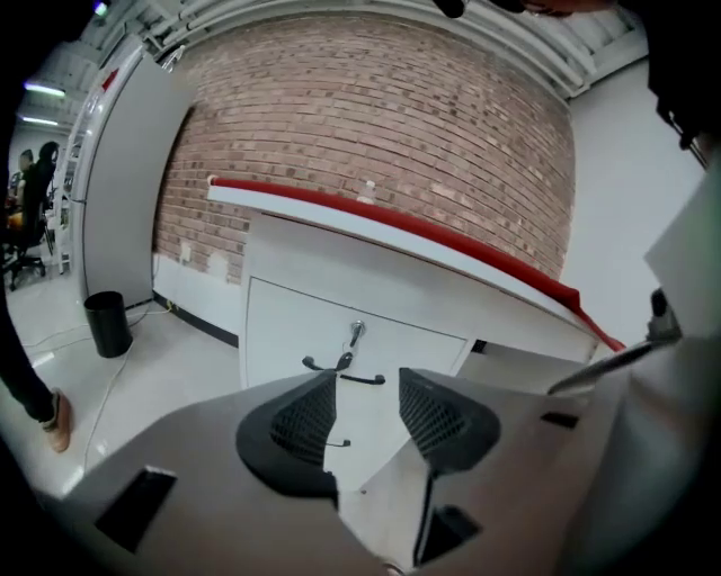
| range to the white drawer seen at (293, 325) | 0.207 m |
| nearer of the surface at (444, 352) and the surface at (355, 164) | the surface at (444, 352) |
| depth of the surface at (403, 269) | 0.184 m |
